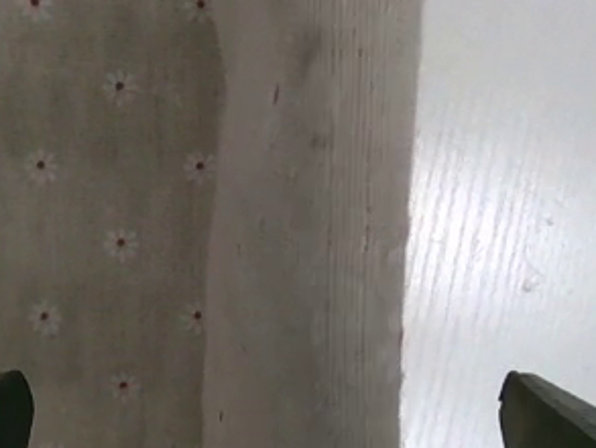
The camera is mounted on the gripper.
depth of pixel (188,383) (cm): 26.2
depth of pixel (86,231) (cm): 25.2
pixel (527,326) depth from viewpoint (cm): 27.1
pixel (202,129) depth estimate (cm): 25.1
